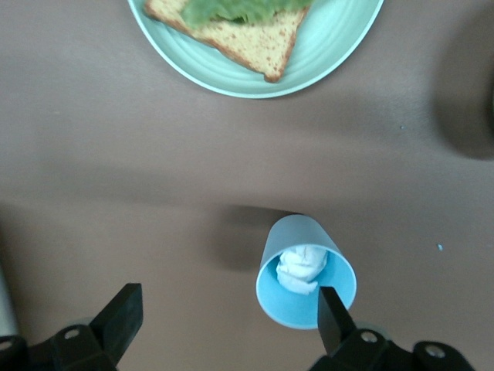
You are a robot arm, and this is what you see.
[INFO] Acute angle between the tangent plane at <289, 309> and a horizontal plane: 78°
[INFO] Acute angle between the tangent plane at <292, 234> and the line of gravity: 6°
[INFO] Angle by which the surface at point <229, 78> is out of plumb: 63°
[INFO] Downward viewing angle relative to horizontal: 72°
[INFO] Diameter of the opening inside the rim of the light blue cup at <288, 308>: 7.4 centimeters
